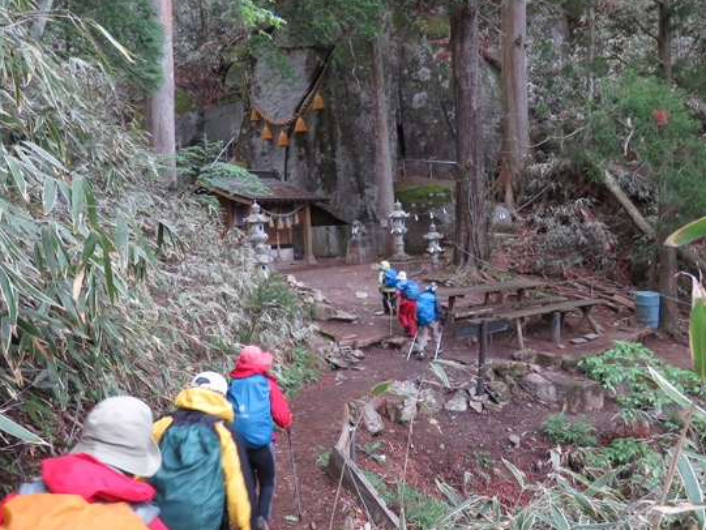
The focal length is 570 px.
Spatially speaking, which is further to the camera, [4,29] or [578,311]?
[578,311]

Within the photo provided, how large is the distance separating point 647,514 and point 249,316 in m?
6.32

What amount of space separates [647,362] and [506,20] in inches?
396

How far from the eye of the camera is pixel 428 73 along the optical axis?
19.2 meters

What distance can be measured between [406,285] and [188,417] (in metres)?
6.08

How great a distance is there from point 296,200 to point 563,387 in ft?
37.1

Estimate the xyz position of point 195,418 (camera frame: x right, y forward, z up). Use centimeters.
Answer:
(-64, 225, -62)

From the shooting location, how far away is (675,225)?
863 centimetres

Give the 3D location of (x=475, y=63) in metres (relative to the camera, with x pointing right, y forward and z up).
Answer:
(2.49, 11.91, 4.12)

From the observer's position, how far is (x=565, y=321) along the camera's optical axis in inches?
395

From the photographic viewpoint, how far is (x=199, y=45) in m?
20.9

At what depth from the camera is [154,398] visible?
162 inches

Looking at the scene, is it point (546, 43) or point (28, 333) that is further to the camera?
point (546, 43)

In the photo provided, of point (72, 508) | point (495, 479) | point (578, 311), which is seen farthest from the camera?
point (578, 311)

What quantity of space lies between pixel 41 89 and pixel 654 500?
4059mm

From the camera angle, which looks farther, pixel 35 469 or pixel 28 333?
pixel 35 469

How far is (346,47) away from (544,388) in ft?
47.7

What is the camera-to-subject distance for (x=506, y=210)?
47.7 ft

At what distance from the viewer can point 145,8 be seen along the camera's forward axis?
7.93m

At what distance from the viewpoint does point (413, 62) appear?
19.3 meters

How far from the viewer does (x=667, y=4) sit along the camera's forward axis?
8.65 m

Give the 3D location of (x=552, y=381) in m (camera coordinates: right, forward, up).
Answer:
(2.43, 7.06, -1.44)

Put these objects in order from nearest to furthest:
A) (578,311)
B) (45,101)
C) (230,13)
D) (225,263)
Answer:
(45,101) → (225,263) → (578,311) → (230,13)
